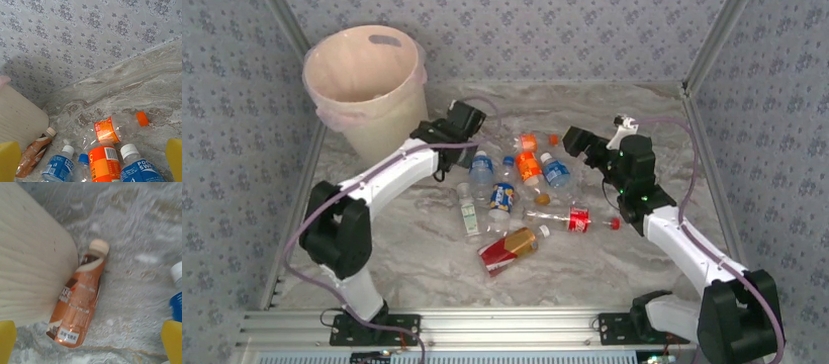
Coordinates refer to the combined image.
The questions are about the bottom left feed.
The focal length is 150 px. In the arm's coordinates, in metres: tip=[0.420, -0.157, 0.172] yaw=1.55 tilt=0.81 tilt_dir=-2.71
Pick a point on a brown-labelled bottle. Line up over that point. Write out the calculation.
Brown-labelled bottle: at (78, 307)
Going straight down, the gripper lands at: (130, 319)
Error right in the image ~ -0.060 m
Error up in the image ~ 0.018 m
Image right, in the arm's axes = (cos(yaw), sin(yaw)) = (cos(1.55), sin(1.55)) = (0.021, 1.000)
Image up, in the arm's axes = (-sin(yaw), cos(yaw)) = (-1.000, 0.021)
Move = error right * image right + error up * image up = -0.060 * (0.021, 1.000) + 0.018 * (-1.000, 0.021) = (-0.019, -0.060) m
Target = tip + move = (0.420, -0.157) + (-0.019, -0.060) = (0.401, -0.217) m
Length of the move = sqrt((-0.019)**2 + (-0.060)**2) = 0.063 m
Lined up before moving (within 0.02 m)? 0.063 >= 0.02, so no
